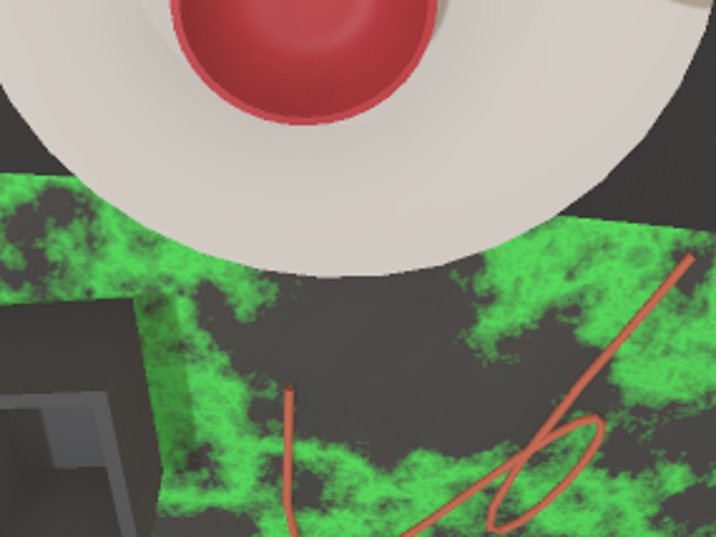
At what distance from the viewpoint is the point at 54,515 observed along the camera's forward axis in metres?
0.436

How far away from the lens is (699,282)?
433 mm

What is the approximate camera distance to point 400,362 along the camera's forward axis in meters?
0.447

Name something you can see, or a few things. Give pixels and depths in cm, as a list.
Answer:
- bin (51, 455): 46.1 cm

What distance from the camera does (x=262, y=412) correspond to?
0.457 metres

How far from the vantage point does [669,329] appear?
17.49 inches

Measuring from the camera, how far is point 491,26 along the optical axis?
0.373 m

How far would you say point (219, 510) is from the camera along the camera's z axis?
0.483m

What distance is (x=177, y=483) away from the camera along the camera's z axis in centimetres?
47.5
